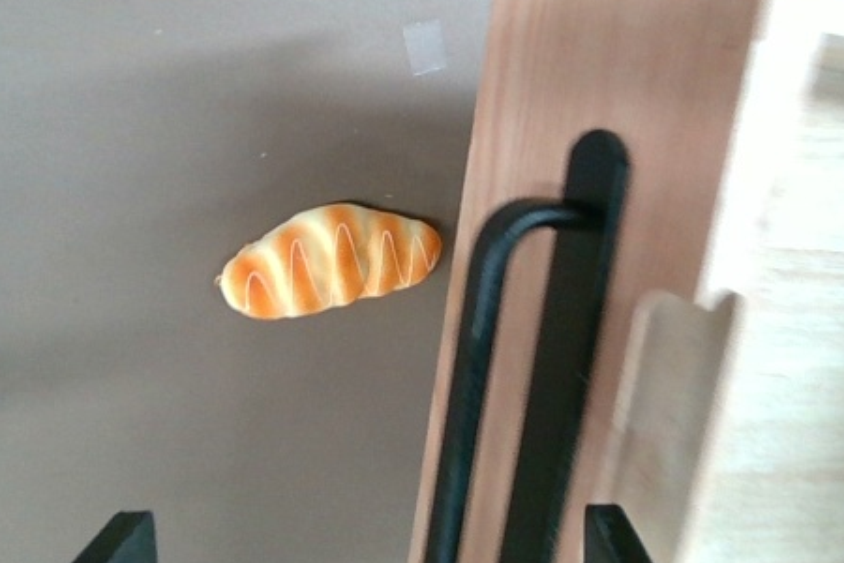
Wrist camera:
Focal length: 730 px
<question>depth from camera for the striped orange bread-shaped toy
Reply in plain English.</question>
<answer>The camera depth at the striped orange bread-shaped toy is 419 millimetres.</answer>
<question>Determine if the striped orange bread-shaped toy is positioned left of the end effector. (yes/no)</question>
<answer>yes</answer>
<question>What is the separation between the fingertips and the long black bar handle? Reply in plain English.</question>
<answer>From the fingertips, the distance to the long black bar handle comes to 54 millimetres.</answer>
